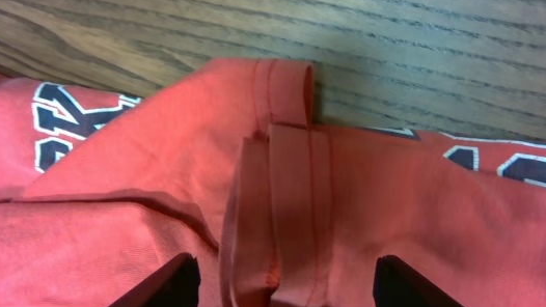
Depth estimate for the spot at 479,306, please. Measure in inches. 4.3 inches
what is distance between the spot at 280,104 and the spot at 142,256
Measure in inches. 3.2 inches
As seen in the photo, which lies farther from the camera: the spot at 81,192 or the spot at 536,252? the spot at 81,192
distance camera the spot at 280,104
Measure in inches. 4.7 inches
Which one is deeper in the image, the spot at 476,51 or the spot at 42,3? the spot at 42,3
